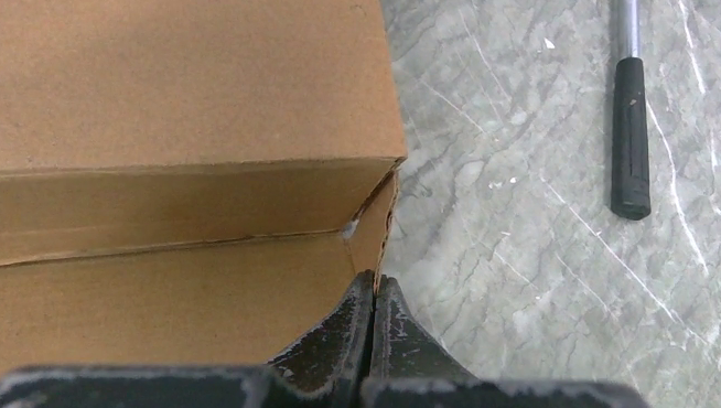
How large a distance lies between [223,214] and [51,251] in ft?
0.165

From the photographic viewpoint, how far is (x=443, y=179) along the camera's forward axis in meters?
0.195

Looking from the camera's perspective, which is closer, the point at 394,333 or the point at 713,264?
the point at 394,333

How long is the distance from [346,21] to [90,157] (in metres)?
0.066

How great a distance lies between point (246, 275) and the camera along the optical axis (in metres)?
0.158

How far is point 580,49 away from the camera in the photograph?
236mm

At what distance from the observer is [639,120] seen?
214 millimetres

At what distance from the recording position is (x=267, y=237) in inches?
6.34

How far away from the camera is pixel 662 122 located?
0.770ft

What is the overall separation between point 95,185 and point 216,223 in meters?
0.039

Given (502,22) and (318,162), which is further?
(502,22)

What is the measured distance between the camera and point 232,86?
0.111m

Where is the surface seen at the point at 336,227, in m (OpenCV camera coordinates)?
(-0.008, 0.008, 0.163)

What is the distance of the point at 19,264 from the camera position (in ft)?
0.463

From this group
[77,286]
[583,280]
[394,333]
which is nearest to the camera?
[394,333]

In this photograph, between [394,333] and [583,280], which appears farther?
[583,280]

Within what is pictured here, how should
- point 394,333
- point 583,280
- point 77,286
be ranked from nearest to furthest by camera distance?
point 394,333 < point 77,286 < point 583,280

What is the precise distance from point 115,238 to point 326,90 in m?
0.075

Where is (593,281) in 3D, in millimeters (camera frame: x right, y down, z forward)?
(101, 34, 197)

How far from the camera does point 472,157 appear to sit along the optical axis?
0.661 ft

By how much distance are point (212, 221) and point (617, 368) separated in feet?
0.558

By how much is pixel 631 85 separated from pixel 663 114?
0.034 m

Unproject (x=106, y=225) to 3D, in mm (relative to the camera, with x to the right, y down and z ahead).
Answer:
(-66, 6, 129)
